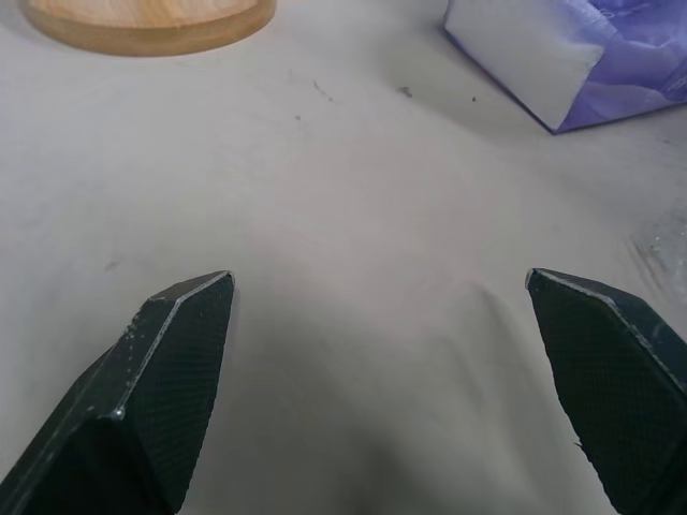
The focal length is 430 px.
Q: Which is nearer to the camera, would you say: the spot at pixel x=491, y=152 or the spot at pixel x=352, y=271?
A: the spot at pixel x=352, y=271
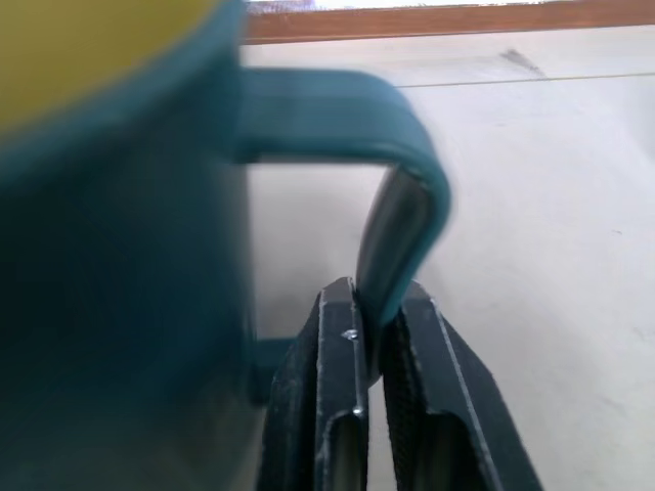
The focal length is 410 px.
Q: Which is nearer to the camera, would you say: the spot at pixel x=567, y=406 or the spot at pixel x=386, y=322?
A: the spot at pixel x=386, y=322
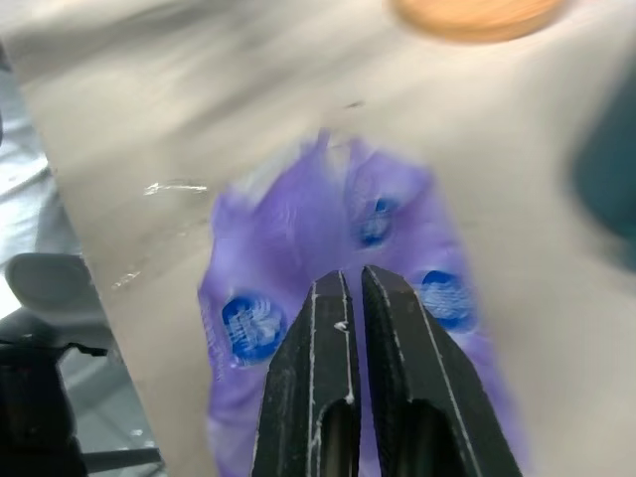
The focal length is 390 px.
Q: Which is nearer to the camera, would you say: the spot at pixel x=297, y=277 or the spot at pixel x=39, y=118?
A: the spot at pixel x=297, y=277
